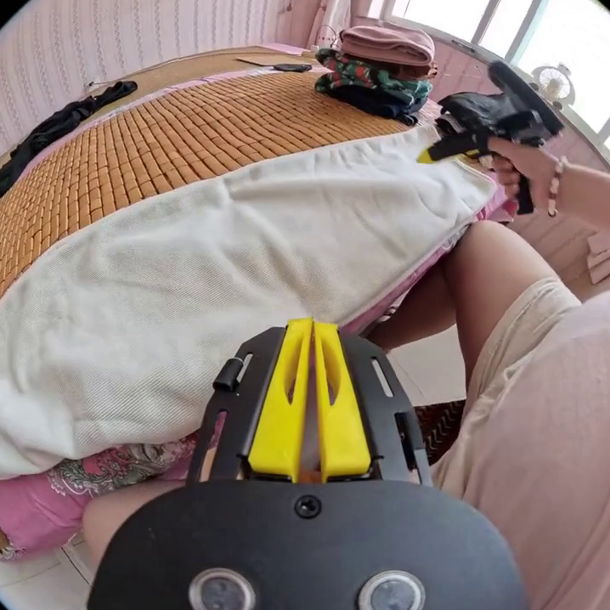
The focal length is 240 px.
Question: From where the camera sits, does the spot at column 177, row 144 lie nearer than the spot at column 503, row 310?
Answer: Nope

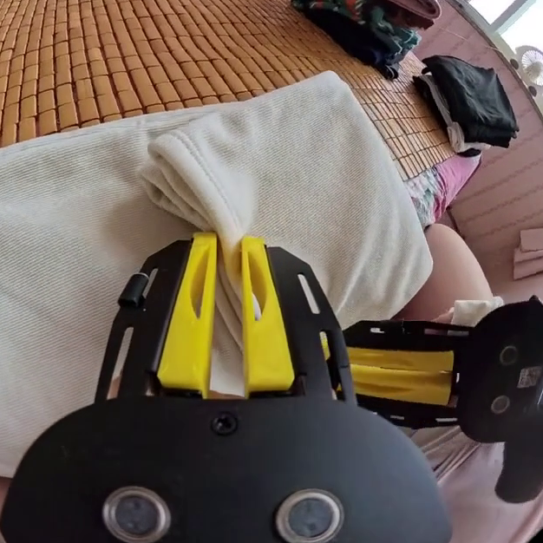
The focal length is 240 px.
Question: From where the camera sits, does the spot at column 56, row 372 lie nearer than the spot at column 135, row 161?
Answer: Yep

